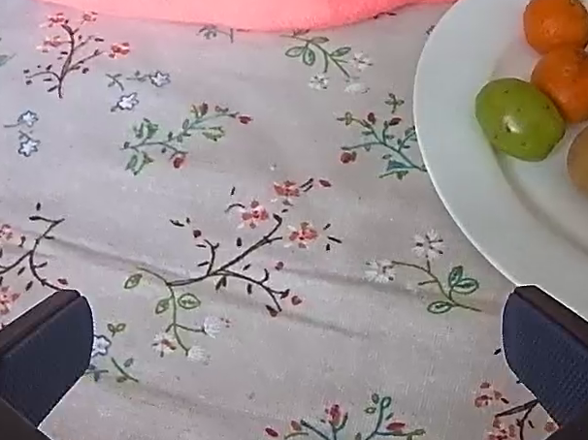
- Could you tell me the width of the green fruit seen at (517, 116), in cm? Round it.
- around 4 cm
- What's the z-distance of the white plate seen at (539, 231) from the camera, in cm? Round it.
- around 25 cm
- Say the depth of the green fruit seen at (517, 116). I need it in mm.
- around 265 mm
